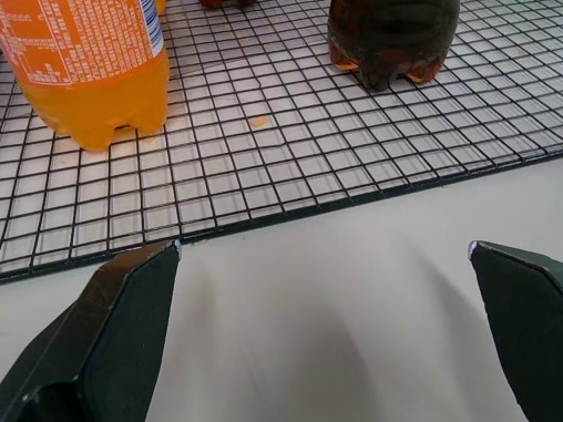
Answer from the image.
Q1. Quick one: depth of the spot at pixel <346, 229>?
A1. 15.8cm

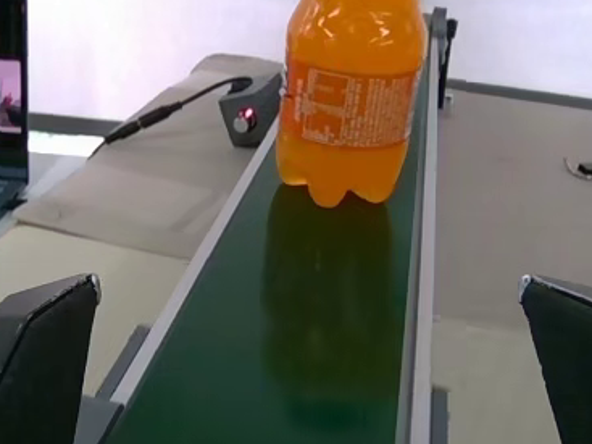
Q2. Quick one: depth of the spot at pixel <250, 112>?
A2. 48.7cm

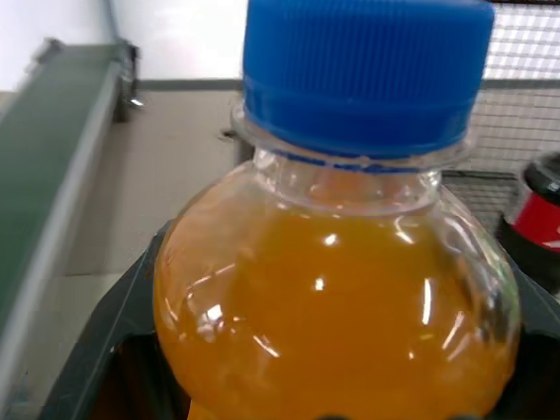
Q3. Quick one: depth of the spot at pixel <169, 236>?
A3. 7.4cm

